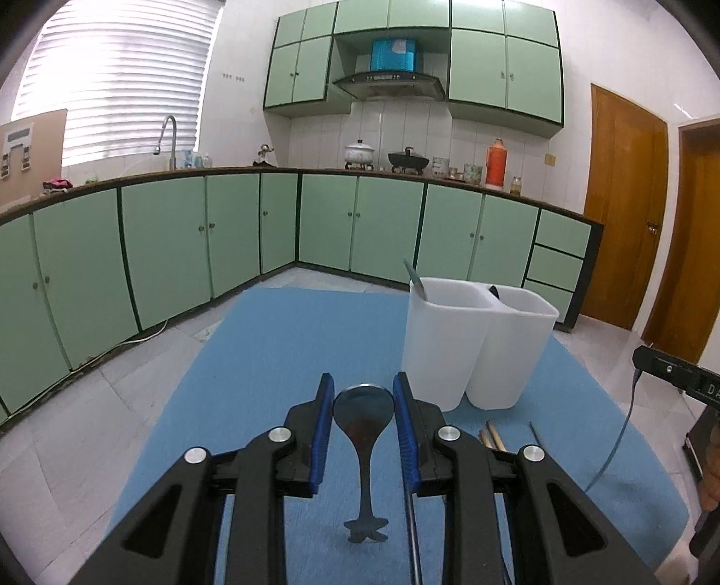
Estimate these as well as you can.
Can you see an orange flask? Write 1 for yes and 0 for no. 1
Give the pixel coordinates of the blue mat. x=271, y=363
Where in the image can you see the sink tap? x=173, y=149
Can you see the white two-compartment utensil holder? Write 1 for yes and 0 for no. 1
